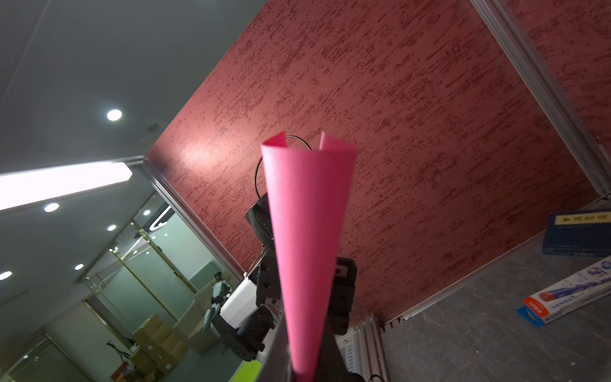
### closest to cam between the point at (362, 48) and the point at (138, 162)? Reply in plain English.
Pretty sure it's the point at (362, 48).

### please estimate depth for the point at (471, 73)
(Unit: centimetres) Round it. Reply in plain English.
Close to 56 cm.

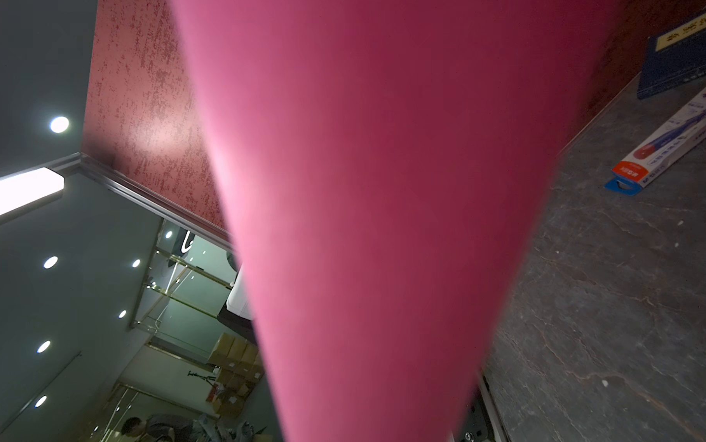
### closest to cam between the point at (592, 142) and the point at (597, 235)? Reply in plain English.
Pretty sure it's the point at (597, 235).

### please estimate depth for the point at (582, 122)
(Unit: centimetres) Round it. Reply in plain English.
Close to 57 cm.

